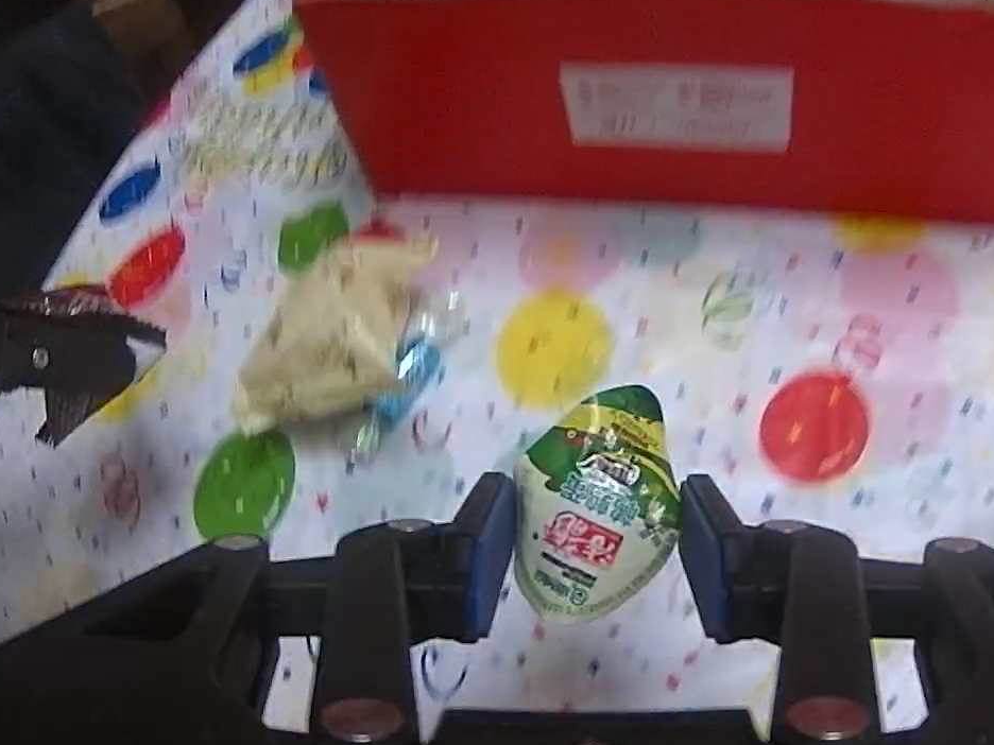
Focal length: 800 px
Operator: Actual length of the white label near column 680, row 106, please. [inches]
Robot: 3.2 inches
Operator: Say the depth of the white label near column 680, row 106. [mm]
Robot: 271 millimeters
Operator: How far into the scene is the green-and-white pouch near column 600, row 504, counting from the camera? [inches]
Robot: 5.5 inches
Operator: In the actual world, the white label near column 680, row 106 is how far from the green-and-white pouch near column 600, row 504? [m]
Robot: 0.171 meters
